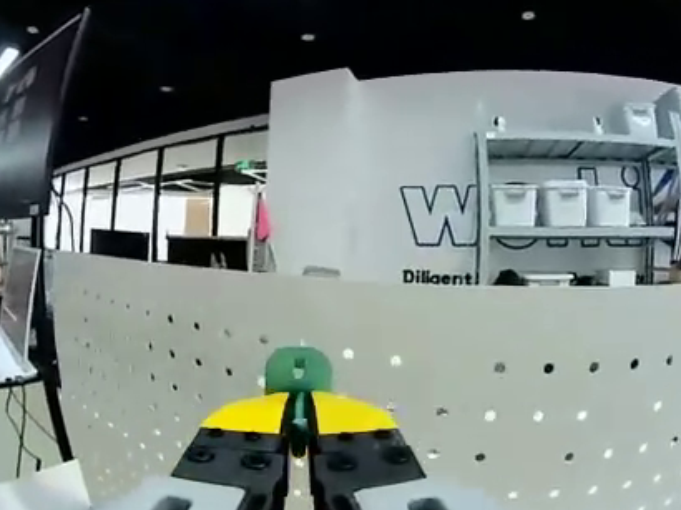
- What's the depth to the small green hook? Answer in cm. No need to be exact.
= 12
